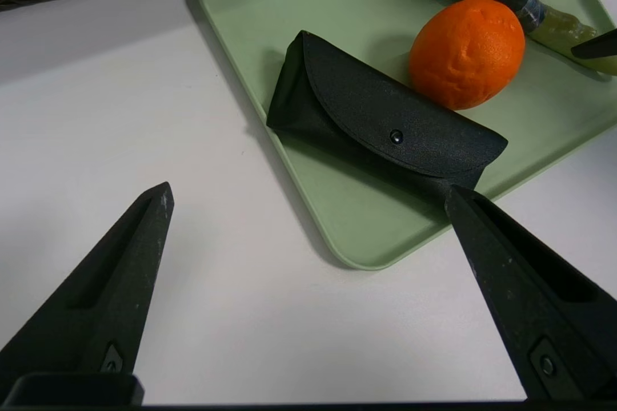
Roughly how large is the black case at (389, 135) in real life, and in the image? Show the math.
True size ≈ 15.8 cm
Edge pixels: (279, 76), (476, 182)
Size in the image = √((476 − 279)² + (182 − 76)²) = 224 px
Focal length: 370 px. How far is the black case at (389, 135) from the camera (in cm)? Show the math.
Depth = focal length × true size ÷ size in the image = 370 × 15.8 ÷ 224 = 26.1 cm
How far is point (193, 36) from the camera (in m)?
0.274
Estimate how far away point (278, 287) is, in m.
0.250
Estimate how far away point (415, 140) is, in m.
0.248
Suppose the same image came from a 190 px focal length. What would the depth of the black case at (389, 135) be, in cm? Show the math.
Depth = focal length × true size ÷ size in the image = 190 × 15.8 ÷ 224 = 13.4 cm
